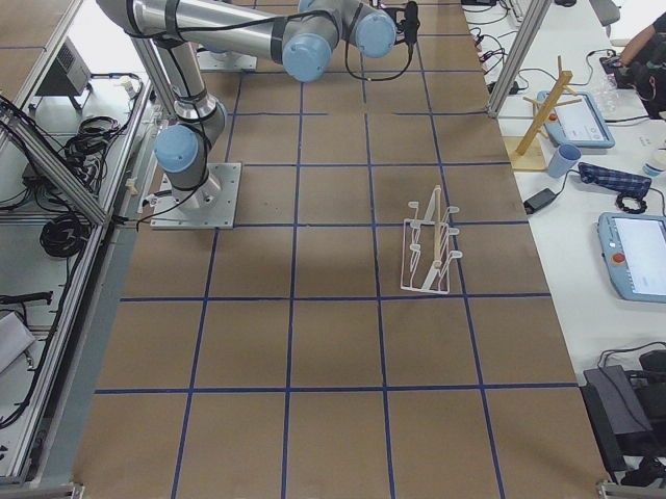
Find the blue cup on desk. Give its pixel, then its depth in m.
(565, 156), 1.298 m
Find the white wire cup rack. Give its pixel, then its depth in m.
(426, 256), 1.118 m
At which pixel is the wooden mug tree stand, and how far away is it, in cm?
(528, 153), 140.1 cm
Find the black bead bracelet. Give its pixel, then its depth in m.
(619, 199), 1.308 m
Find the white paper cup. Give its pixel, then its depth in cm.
(655, 163), 131.0 cm
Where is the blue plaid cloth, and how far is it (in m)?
(621, 184), 1.308 m
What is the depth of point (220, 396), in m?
0.937
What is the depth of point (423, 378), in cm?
95.3
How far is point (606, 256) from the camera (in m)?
1.176
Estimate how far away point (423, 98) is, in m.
1.452
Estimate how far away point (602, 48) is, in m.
1.723
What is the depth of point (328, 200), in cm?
122.7
